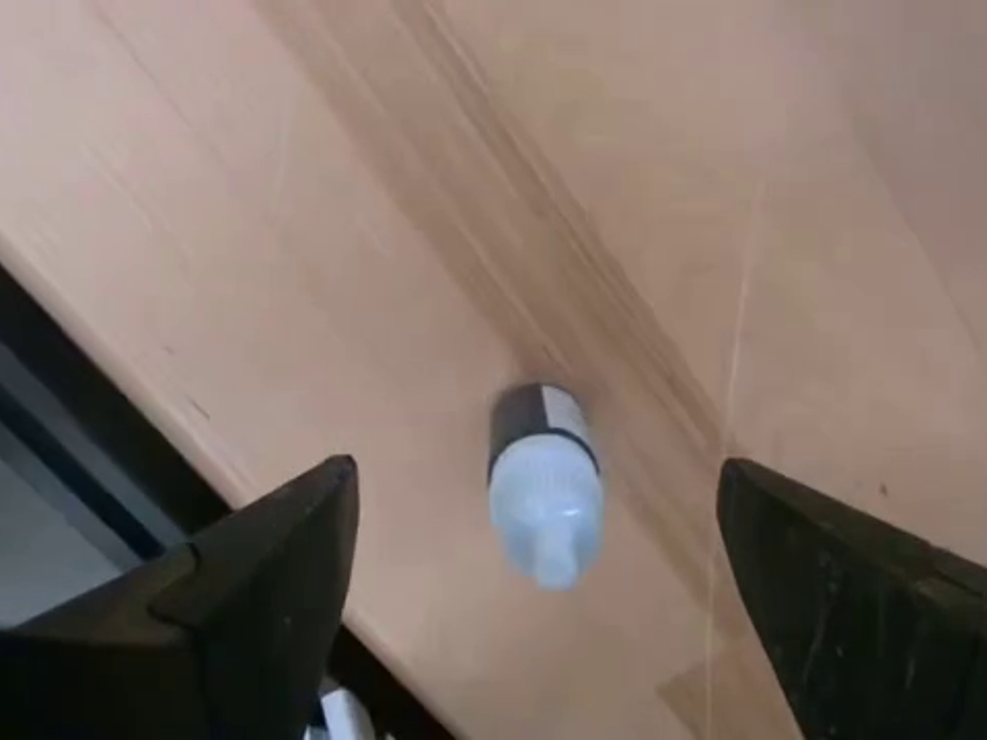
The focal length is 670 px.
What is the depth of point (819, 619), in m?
0.077
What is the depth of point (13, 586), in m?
0.151
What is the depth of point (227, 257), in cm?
12.3
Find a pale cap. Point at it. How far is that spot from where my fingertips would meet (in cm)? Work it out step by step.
Where the fingertips would meet: pixel (551, 485), depth ≈ 10.9 cm
Pale cap: pixel (543, 479), depth ≈ 9.2 cm
Forward = object depth - fingertip depth = 9.2 - 10.9 = -1.7 cm
Right of the fingertips ≈ -0.3 cm
Down from the fingertips ≈ -0.4 cm
Straight-line distance = sqrt(forward^2 + right^2 + down^2) = sqrt((-1.7)^2 + (-0.3)^2 + (-0.4)^2) = 1.8 cm
